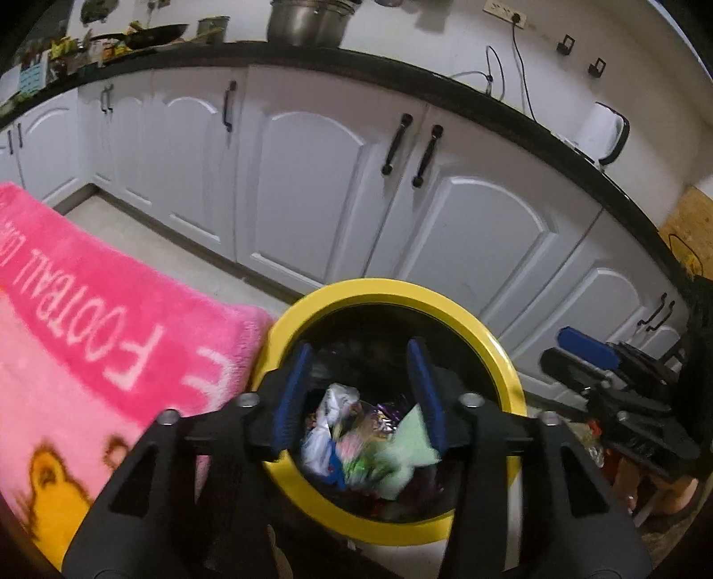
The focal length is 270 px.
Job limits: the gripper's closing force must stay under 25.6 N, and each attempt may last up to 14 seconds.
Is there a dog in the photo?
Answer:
No, there isn't one.
What is the depth value of the yellow-rimmed bin at pixel (x=504, y=356)?
Answer:
Around 0.274 m.
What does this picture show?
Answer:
It shows a gripper's view of a kitchen, with its jaws over an open container of rubbish.
Please compare the surface at (x=468, y=232) and the surface at (x=318, y=510) and say which is nearer to the camera.
Answer:
The nearer one is the surface at (x=318, y=510).
What's the depth of the surface at (x=338, y=309) in this frame?
Answer:
The surface at (x=338, y=309) sits about 0.293 m away.
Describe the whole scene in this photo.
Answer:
A gripper with two dark jaws is held over a round, yellow-rimmed container with crumpled wrappers and other rubbish inside. Behind it are white kitchen cabinets with dark handles under a dark countertop, with pots and a kettle on top. A pink fuzzy cloth with lettering on it lies on the left, and another gripper-like device is on the right.
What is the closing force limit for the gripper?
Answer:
The closing force must stay under 25.6 N.
Estimate the real-world distance between the surface at (x=336, y=511) and the yellow-rimmed bin at pixel (x=504, y=356).
Answer:
The distance is about 0.238 m.
